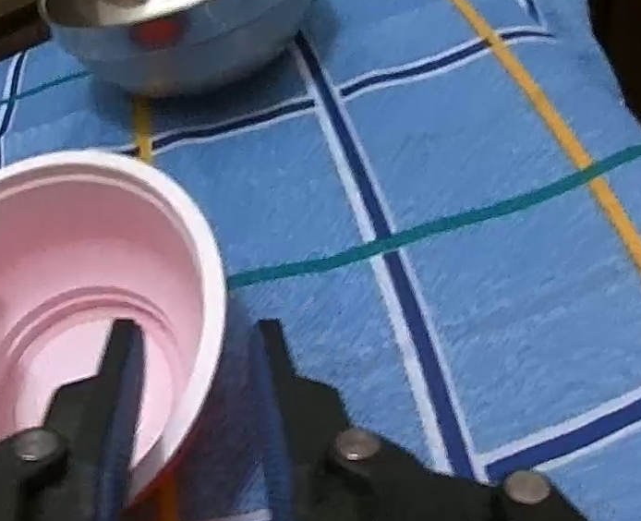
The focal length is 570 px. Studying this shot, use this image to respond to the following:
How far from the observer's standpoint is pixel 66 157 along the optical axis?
15.2 centimetres

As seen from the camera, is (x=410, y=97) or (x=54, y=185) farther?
(x=410, y=97)

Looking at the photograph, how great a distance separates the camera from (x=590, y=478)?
0.435 ft

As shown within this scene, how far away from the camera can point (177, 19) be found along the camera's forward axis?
181 millimetres

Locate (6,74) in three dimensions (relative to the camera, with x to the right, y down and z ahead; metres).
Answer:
(-0.184, -0.109, 0.284)

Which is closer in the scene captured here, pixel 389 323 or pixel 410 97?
pixel 389 323

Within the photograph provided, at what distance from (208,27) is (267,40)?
0.029 metres

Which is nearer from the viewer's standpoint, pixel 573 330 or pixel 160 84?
pixel 573 330

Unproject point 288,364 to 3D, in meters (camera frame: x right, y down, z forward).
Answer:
(-0.006, 0.020, 0.106)

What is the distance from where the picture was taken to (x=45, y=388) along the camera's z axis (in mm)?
165

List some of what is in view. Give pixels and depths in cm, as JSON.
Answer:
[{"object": "blue checked cloth", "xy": [532, 255], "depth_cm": 17.3}, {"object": "round pink plastic bowl", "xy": [69, 303], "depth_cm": 17.5}]

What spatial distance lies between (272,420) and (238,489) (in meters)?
0.064

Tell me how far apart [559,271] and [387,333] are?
58 mm

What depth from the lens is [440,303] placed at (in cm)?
17.0

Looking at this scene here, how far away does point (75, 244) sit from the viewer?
0.169 m

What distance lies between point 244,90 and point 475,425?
0.171 meters

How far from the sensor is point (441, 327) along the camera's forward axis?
165mm

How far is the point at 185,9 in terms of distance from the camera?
17.9 centimetres
